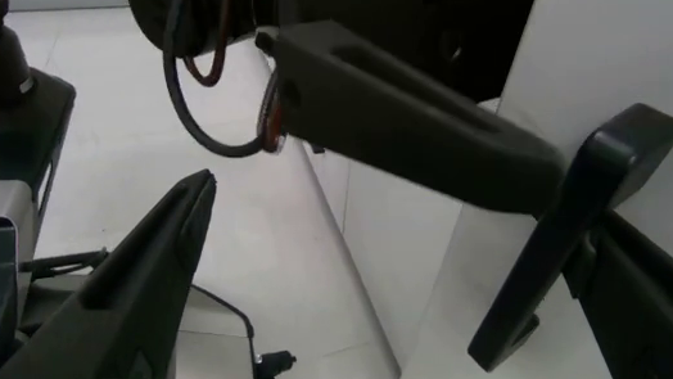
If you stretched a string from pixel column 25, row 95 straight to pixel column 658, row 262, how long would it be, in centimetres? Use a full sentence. A straight line from pixel column 25, row 95 to pixel column 658, row 262 would be 55.3 centimetres long.
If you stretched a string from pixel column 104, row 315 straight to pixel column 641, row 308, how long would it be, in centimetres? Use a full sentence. A straight line from pixel column 104, row 315 to pixel column 641, row 308 would be 9.5 centimetres long.
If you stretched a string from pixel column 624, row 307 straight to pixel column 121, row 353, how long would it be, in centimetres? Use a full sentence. A straight line from pixel column 624, row 307 to pixel column 121, row 353 would be 9.3 centimetres long.
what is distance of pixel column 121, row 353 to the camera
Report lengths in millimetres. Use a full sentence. Pixel column 121, row 353 lies at roughly 72 millimetres from the camera.
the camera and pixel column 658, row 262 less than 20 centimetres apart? Yes.
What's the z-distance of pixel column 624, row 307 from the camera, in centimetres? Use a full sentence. The distance from the camera to pixel column 624, row 307 is 7.7 centimetres.
